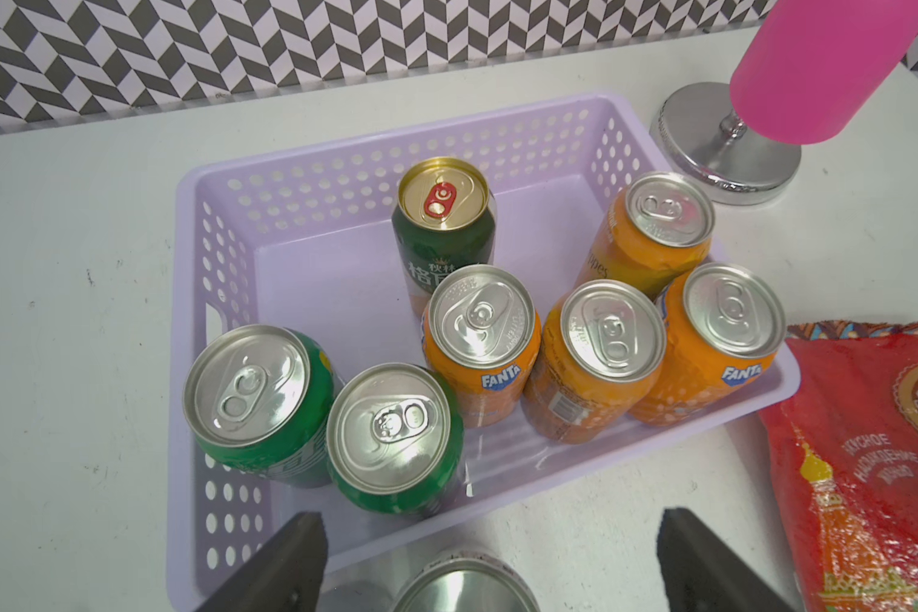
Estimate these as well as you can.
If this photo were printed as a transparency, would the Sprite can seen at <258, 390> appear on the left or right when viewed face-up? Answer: left
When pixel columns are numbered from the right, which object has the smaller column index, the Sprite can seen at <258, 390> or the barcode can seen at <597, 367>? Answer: the barcode can
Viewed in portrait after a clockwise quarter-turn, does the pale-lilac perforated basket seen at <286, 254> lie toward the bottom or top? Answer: top
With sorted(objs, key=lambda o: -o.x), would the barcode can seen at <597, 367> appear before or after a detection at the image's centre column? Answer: before
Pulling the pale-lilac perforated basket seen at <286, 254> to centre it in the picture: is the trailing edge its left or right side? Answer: left
